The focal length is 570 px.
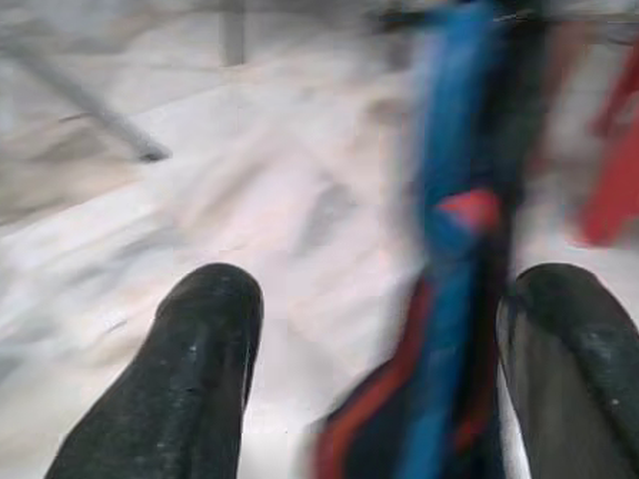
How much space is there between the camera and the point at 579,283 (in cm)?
8.6

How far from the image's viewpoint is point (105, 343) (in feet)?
3.20

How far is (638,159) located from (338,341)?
1.782ft

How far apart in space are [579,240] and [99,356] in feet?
2.78

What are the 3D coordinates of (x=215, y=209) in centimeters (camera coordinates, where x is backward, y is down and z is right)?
(-113.6, -5.6, -20.1)

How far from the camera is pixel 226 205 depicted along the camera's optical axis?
1138 millimetres

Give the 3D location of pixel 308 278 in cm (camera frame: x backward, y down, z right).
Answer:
(-101.9, 6.9, -1.9)

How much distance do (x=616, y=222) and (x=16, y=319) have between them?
3.432ft

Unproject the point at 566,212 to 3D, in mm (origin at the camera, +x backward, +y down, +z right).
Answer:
(-1045, -49, 451)

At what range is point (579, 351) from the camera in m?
0.07

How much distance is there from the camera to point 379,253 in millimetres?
1035

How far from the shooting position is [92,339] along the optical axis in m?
0.98

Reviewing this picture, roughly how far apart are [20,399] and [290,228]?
0.54 metres

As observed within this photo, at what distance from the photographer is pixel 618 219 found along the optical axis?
37.16 inches

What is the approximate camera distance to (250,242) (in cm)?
107.7

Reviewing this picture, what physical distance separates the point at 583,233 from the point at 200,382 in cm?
104.4

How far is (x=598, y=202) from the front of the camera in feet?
3.10
